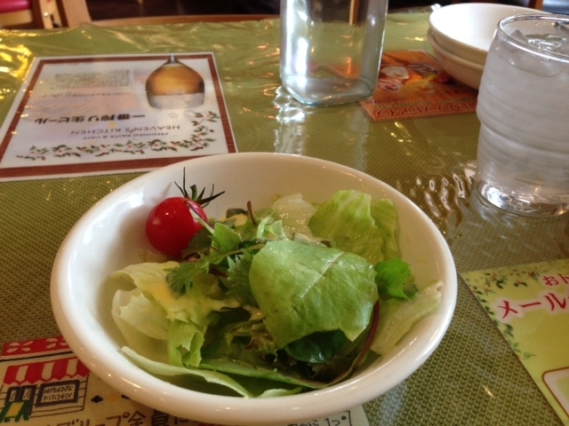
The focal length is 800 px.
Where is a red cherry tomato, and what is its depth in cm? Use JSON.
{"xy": [173, 224], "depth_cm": 33.3}
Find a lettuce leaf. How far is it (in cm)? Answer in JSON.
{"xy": [211, 378], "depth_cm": 28.1}
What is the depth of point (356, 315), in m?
0.295
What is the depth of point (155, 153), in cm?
43.3
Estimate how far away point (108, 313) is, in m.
0.312
